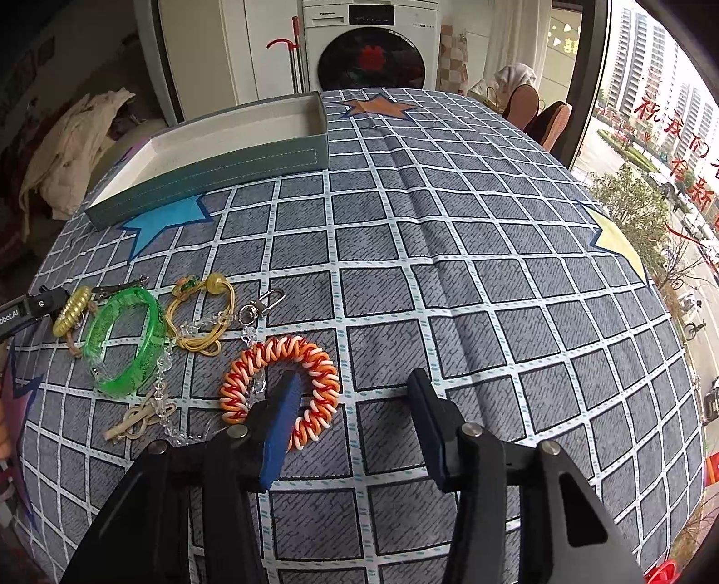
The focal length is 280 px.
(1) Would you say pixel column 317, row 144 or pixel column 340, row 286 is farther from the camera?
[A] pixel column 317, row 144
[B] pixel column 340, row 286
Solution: [A] pixel column 317, row 144
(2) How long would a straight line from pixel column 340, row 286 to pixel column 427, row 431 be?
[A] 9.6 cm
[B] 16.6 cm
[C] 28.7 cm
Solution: [A] 9.6 cm
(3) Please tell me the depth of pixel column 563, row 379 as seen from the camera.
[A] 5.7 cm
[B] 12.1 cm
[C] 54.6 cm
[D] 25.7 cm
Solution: [B] 12.1 cm
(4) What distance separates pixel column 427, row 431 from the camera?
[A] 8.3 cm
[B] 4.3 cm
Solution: [A] 8.3 cm
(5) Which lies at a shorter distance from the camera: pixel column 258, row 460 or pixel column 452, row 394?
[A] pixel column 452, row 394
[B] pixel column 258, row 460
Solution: [B] pixel column 258, row 460
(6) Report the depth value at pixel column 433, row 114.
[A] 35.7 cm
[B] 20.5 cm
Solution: [A] 35.7 cm
